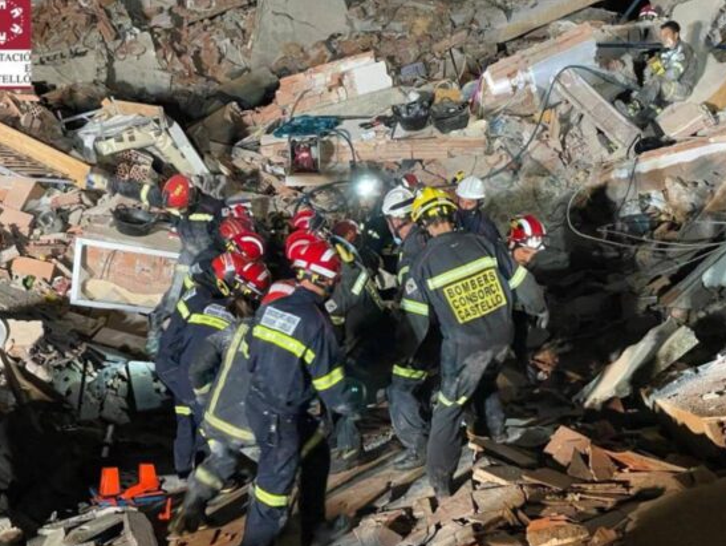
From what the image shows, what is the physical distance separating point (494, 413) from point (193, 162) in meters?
5.63

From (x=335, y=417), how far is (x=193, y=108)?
7681mm

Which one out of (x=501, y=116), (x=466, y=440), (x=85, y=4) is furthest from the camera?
(x=85, y=4)

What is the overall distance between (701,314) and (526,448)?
3145 millimetres

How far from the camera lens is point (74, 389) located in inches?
309

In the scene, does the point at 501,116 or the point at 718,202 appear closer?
the point at 718,202

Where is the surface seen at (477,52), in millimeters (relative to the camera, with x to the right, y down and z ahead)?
(1742, -3363, 13112)

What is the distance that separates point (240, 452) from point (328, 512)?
712mm

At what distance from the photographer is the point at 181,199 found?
7188 millimetres

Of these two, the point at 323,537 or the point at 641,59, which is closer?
the point at 323,537

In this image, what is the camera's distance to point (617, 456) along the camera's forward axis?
5.12 m

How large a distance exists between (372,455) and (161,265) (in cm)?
318

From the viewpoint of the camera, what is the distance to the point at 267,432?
475 centimetres

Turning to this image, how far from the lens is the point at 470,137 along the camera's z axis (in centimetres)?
1041

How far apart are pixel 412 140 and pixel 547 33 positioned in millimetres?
4179

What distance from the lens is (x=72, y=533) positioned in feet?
18.6

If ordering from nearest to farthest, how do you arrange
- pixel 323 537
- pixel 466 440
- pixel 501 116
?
pixel 323 537 < pixel 466 440 < pixel 501 116

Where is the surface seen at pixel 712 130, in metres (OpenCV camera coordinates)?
(3.85, -1.57, 9.50)

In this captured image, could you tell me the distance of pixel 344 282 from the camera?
19.9 ft

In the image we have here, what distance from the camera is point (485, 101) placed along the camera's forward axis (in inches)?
431

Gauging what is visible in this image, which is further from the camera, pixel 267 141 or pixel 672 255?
pixel 267 141

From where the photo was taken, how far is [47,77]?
1235 cm

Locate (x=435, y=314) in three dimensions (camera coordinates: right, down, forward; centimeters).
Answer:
(47, 27, 554)
